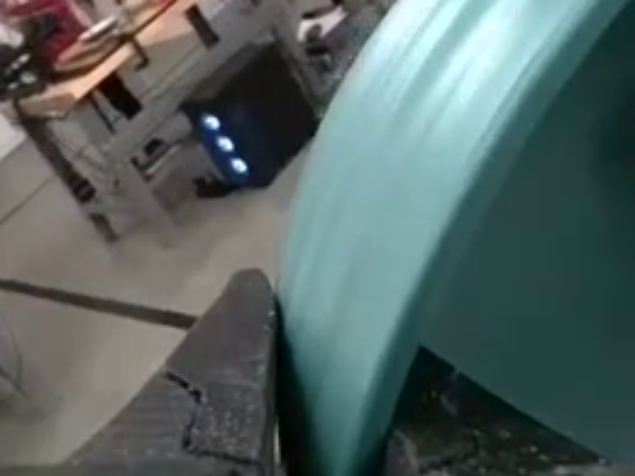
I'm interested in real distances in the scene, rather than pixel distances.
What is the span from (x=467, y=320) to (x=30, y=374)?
11.152ft

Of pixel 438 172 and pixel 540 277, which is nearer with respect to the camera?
pixel 438 172

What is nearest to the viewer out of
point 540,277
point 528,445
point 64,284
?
point 528,445

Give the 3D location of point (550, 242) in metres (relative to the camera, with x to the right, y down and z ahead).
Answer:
(0.040, 0.001, 0.144)

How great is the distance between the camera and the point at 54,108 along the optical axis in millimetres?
3394

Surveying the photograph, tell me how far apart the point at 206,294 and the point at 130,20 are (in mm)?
1360

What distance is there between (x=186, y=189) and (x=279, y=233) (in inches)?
36.84

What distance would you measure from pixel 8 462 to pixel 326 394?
125.26 inches

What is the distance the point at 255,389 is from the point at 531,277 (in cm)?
8.3

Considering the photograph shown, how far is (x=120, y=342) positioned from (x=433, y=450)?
329.7cm

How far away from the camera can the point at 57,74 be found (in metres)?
3.502

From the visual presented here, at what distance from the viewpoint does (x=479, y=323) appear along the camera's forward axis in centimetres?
14.0

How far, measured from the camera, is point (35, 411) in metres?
3.118

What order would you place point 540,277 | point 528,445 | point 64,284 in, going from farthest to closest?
point 64,284 → point 540,277 → point 528,445

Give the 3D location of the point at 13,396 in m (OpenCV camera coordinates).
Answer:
(-1.314, 0.687, 3.328)

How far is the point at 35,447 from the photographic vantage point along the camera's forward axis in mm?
2899

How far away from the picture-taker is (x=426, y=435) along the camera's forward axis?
66 mm

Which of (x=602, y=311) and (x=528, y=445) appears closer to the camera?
(x=528, y=445)

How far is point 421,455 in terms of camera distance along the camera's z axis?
0.063 meters

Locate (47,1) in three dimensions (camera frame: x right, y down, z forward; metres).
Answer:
(-1.333, -1.168, 3.696)

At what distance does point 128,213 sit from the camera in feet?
13.376

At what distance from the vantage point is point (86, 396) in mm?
3024

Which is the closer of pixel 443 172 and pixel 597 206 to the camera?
pixel 443 172
